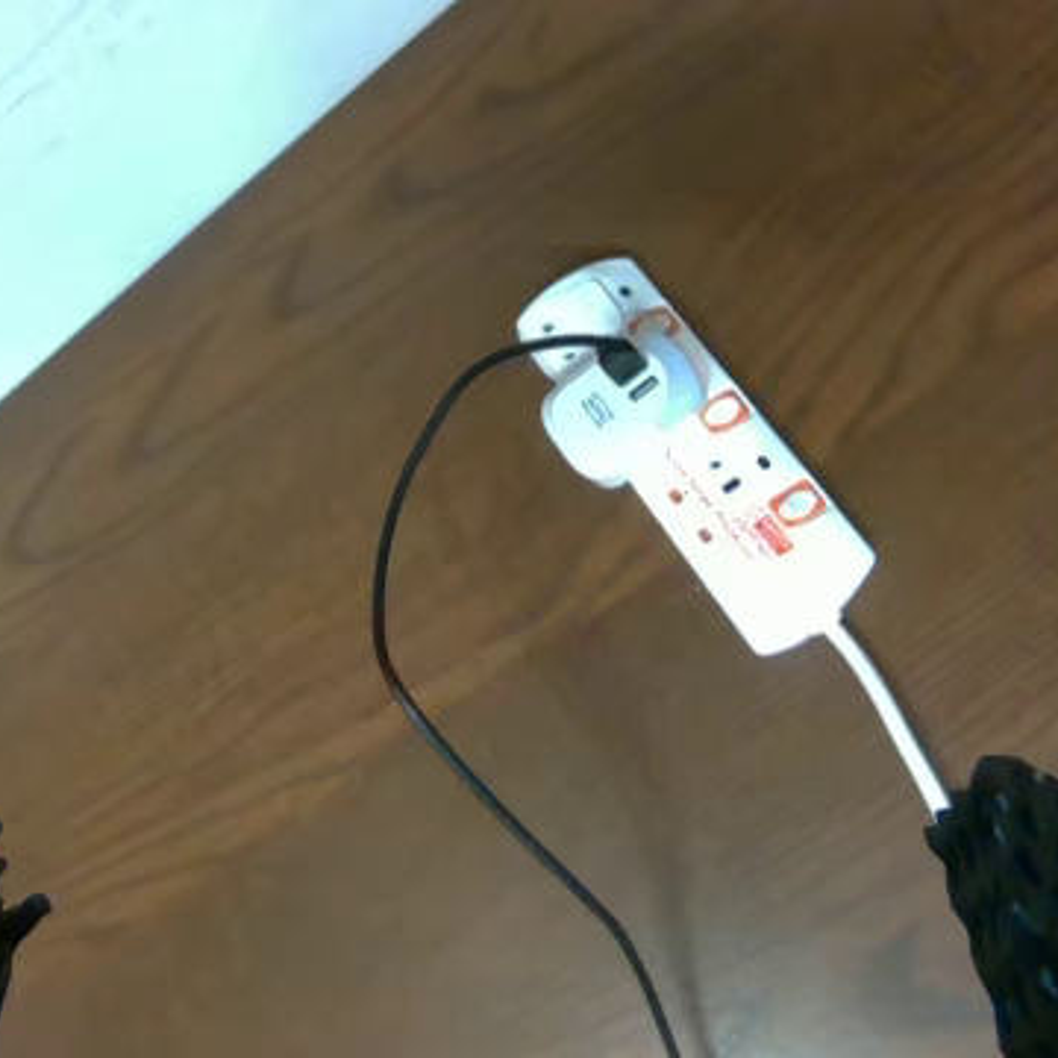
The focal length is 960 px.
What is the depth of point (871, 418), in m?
0.431
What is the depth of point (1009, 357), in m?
0.415
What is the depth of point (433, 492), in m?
0.508
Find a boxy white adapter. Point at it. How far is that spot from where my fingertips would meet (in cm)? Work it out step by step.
Where the fingertips would meet: pixel (438, 874), depth ≈ 9.5 cm
Boxy white adapter: pixel (656, 424), depth ≈ 41.1 cm
Forward = object depth - fingertip depth = 41.1 - 9.5 = 31.6 cm
Right of the fingertips ≈ 9.3 cm
Down from the fingertips ≈ -7.8 cm
Total distance = √(forward² + right² + down²) = √(31.6² + 9.3² + (-7.8)²) = 33.9 cm
